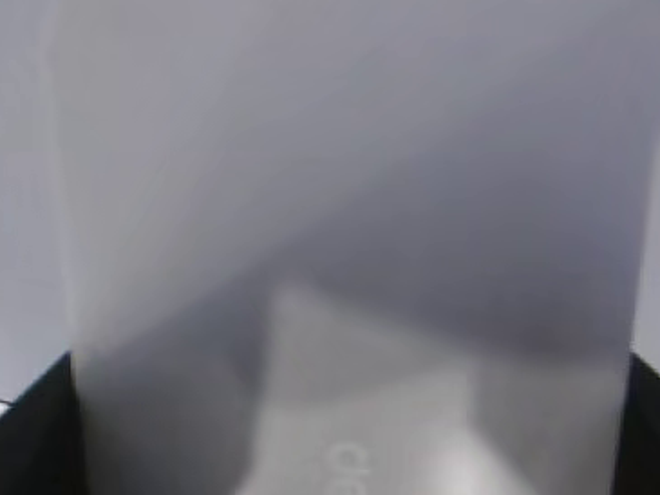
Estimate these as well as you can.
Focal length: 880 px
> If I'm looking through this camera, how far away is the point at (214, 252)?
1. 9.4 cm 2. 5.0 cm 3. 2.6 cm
1
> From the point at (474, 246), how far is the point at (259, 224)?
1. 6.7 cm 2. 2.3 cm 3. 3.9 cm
2
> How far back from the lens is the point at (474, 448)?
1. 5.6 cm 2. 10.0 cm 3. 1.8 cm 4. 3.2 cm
2
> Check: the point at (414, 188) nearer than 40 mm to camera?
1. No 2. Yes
1
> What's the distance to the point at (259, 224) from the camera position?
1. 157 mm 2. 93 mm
2
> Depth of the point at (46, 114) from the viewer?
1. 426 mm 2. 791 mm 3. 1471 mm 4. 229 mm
4
